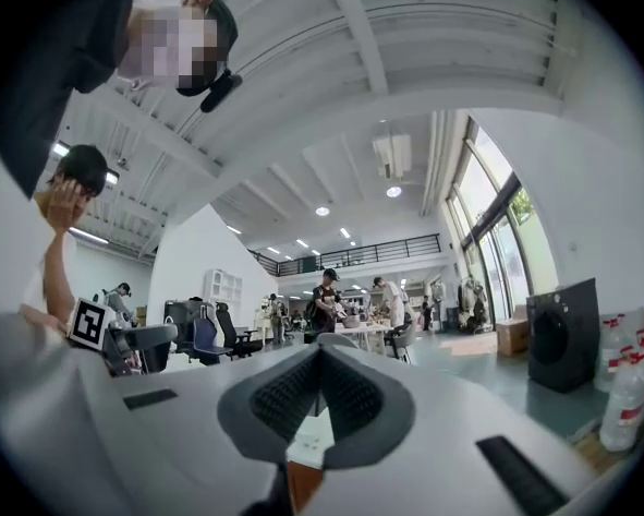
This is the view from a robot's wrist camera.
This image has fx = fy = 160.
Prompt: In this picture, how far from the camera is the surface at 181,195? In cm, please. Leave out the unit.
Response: 204.2

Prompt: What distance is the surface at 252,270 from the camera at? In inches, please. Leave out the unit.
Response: 189.2

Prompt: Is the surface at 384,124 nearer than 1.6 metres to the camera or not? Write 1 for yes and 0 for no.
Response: 0

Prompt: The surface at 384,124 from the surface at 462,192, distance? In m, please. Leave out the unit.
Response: 3.110

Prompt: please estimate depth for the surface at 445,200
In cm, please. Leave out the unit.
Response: 518.5

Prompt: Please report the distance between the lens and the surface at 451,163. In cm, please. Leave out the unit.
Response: 369.4

